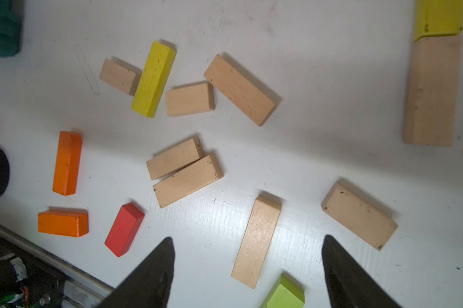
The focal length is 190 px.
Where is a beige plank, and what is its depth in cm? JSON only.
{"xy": [249, 98], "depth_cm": 21.1}
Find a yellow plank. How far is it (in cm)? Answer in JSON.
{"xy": [162, 54], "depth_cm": 24.2}
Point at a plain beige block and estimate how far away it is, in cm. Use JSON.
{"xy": [264, 215], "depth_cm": 20.5}
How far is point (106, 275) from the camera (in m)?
0.27
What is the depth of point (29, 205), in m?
0.32
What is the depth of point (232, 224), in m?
0.23
